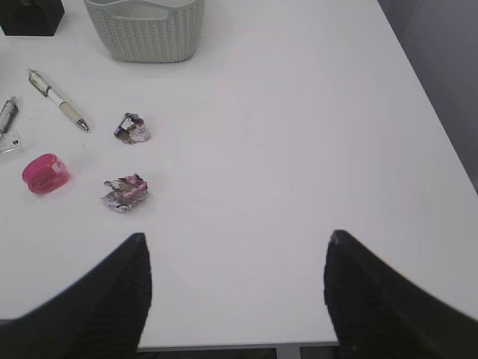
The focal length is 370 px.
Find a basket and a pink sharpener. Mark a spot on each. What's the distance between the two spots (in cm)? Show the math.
Basket: pixel (140, 30), depth ≈ 47.1 cm
Pink sharpener: pixel (45, 173), depth ≈ 36.9 cm
Difference across the image ≈ 19.2 cm
Depth difference = 47.1 - 36.9 = 10.2 cm
Total distance = √(difference across the image² + depth difference²) = √(19.2² + 10.2²) = 21.7 cm
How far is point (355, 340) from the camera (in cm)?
9.7
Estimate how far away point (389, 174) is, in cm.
42.0
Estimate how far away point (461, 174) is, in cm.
42.4
